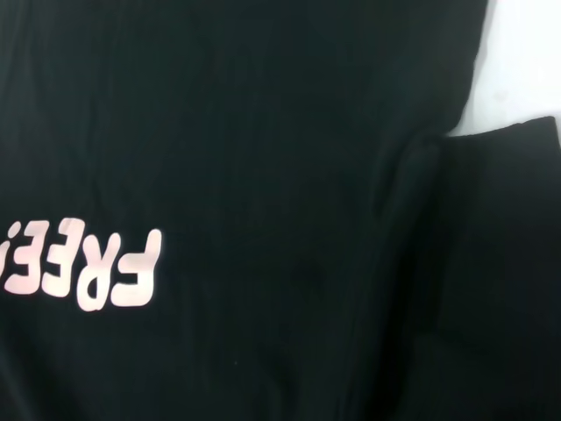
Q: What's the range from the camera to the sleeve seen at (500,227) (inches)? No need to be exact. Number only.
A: 8
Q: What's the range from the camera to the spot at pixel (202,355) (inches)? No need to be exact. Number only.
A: 11
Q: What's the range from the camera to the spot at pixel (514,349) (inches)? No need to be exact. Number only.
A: 8
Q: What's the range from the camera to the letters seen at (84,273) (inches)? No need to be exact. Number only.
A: 14
